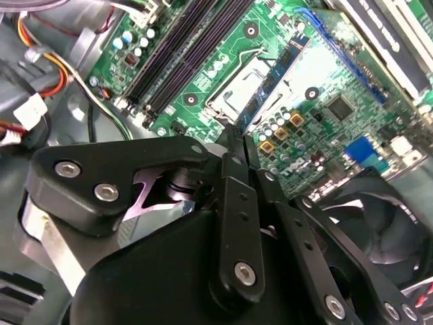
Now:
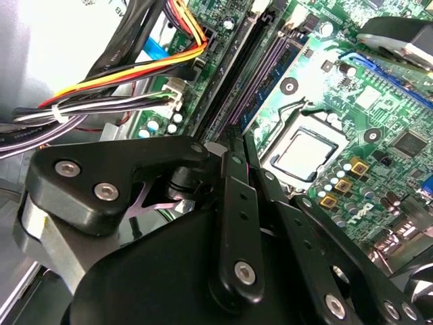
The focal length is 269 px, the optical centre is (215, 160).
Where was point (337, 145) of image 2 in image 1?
[281, 95]
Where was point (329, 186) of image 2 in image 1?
[270, 131]
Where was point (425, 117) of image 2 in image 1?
[355, 87]
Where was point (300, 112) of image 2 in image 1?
[256, 56]
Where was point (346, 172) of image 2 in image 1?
[285, 121]
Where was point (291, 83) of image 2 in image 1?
[253, 28]
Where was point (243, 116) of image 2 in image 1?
[207, 48]
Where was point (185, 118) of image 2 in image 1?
[157, 38]
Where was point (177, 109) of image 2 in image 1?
[151, 22]
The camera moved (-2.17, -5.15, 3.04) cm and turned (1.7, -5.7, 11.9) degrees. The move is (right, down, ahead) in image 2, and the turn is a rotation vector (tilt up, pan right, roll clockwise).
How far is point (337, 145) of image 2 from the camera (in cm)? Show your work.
Same point in image 1: (281, 95)
Lens distortion: small
Corrected for the turn = (281, 95) rotated by (-1.7, 5.7, -11.9) degrees = (295, 86)
Parallax in y = 86 − 145 = -59 px
Pixels from centre = 86 − 160 = -74 px
Depth = (focal length × move down − pixels from centre × move ahead) ÷ parallax = (269 × (-5.15) − (-74) × 3.04) ÷ (-59) = (-1385.35 − (-224.96)) ÷ (-59) = -1160.39 ÷ (-59) = 19.7 cm
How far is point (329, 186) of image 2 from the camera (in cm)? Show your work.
Same point in image 1: (270, 131)
Lens distortion: small
Corrected for the turn = (270, 131) rotated by (-1.7, 5.7, -11.9) degrees = (292, 125)
Parallax in y = 125 − 186 = -61 px
Pixels from centre = 125 − 160 = -35 px
Depth = (focal length × move down − pixels from centre × move ahead) ÷ parallax = (269 × (-5.15) − (-35) × 3.04) ÷ (-61) = (-1385.35 − (-106.4)) ÷ (-61) = -1278.95 ÷ (-61) = 21.0 cm
